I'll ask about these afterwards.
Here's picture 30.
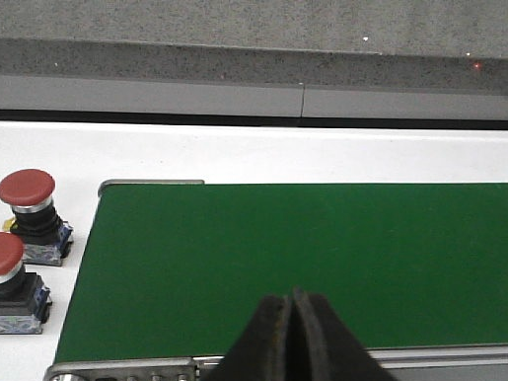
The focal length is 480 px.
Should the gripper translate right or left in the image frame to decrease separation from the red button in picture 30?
left
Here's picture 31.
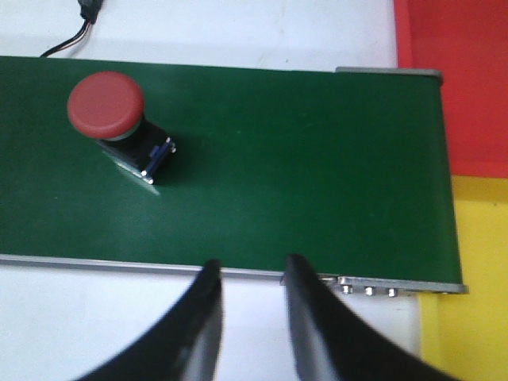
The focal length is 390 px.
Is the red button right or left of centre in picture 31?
left
